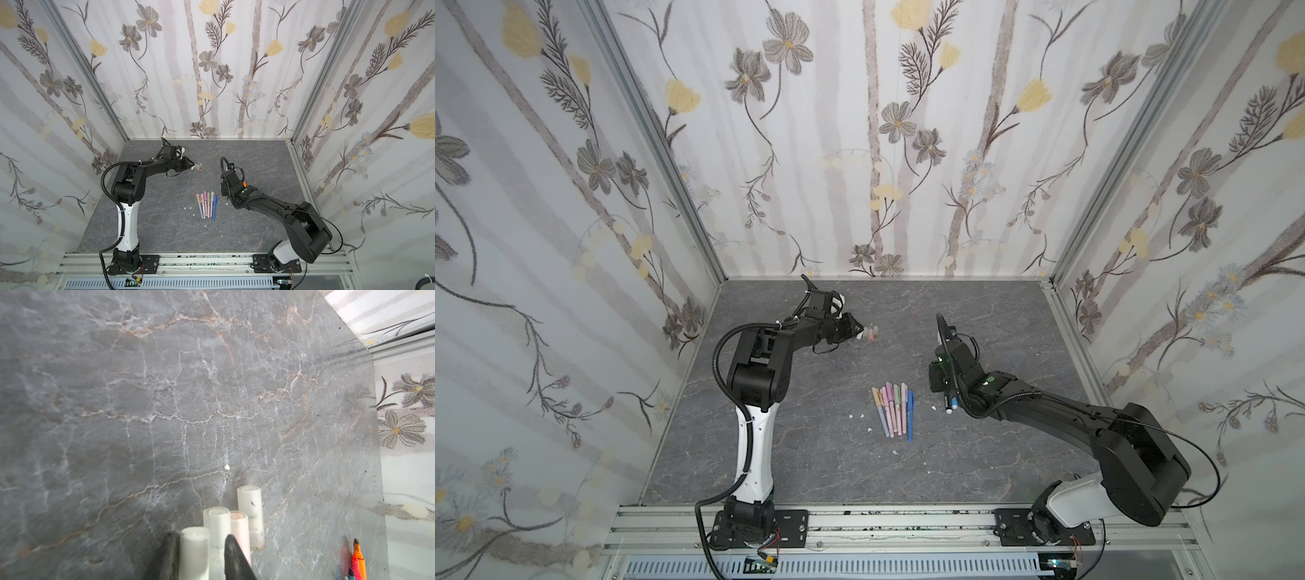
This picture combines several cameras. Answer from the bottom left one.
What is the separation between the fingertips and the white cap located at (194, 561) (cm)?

0.8 centimetres

